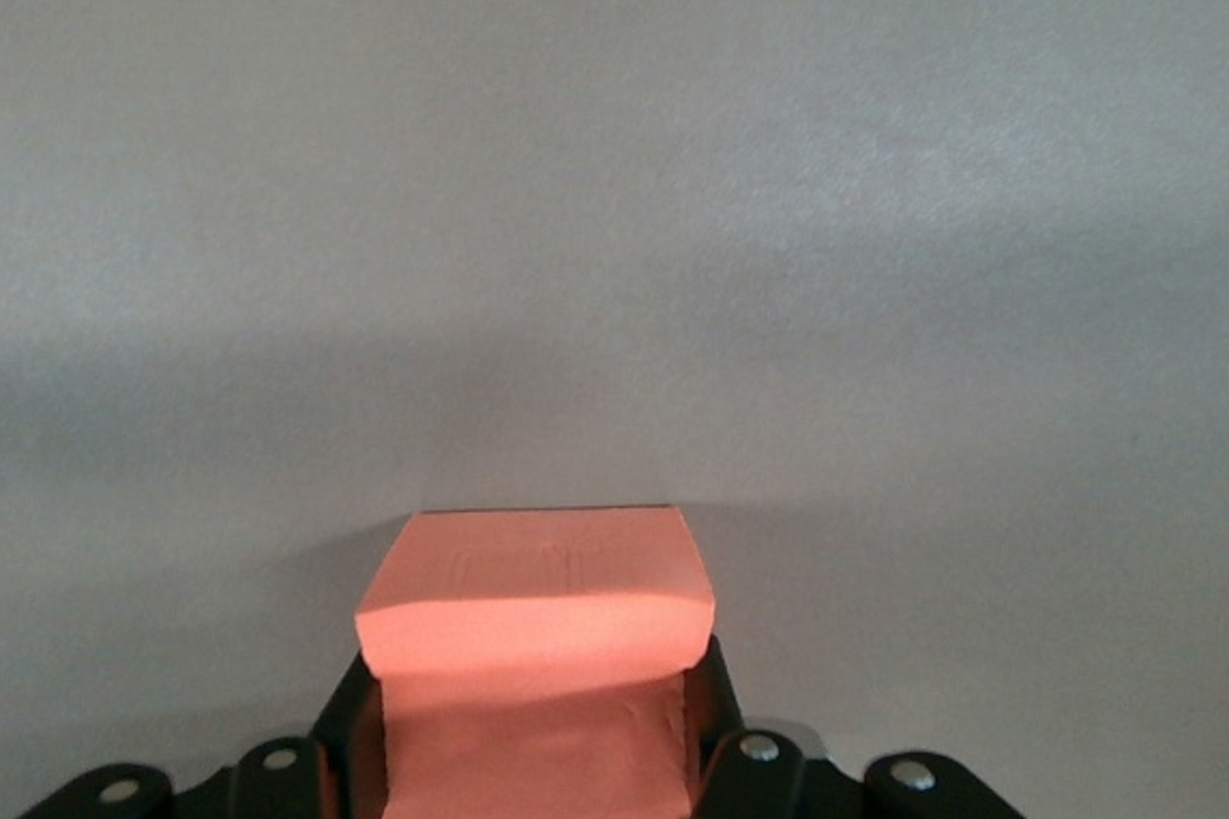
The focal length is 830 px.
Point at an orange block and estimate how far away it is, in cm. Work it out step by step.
Location: (530, 637)
Opposite edges: (382, 695), (683, 695)
Apparent span = 683 - 382 = 301 px
Real span ≈ 5.1 cm
Distance from the camera = focal length × real span / apparent span = 830 × 5.1 / 301 = 14.1 cm
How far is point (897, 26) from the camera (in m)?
0.191
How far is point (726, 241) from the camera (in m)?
0.194
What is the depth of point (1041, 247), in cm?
19.8
